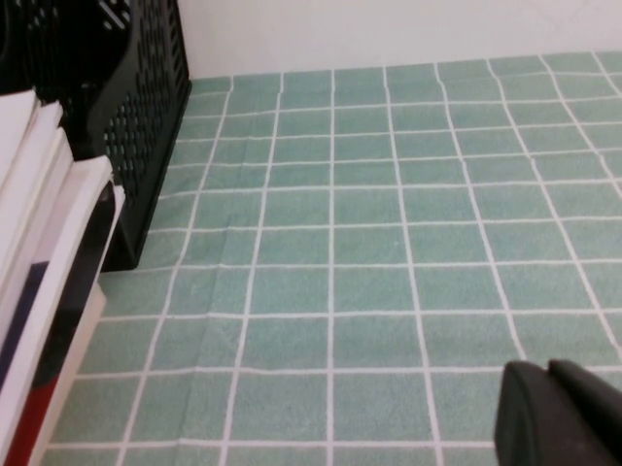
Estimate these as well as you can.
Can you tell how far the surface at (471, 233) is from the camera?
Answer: The depth is 36.0 cm.
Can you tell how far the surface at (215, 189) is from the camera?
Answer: The depth is 41.1 cm.
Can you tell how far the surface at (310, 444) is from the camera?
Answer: The depth is 26.1 cm.
